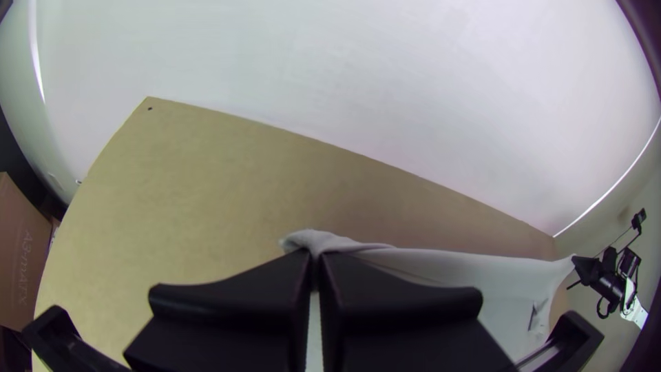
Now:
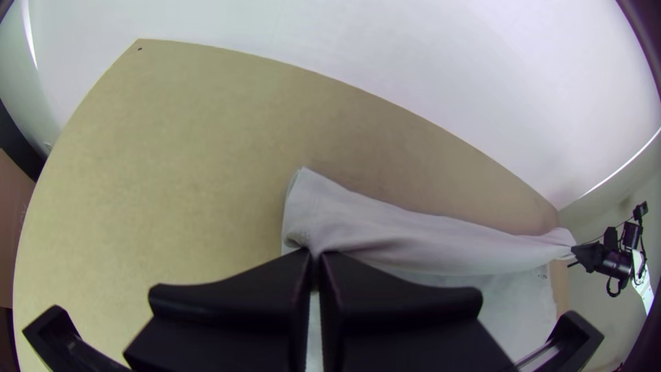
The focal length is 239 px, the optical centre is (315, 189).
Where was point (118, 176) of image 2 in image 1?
[139, 243]
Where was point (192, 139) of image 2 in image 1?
[207, 212]
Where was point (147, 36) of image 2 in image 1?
[155, 95]
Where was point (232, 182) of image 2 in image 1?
[247, 254]
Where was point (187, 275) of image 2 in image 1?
hidden
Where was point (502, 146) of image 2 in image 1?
[494, 191]
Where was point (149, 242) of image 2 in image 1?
hidden
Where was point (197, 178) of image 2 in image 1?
[215, 250]
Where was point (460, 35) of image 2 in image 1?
[452, 96]
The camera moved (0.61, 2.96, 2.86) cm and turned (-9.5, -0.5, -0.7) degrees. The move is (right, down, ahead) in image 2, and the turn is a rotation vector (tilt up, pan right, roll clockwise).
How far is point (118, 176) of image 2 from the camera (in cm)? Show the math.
Match in image 1: (139, 243)
Lens distortion: too large to triangulate
Depth by eye: about 15.0 cm
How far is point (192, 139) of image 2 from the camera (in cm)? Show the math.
Match in image 1: (207, 212)
Lens distortion: too large to triangulate
Depth by eye: about 18.9 cm
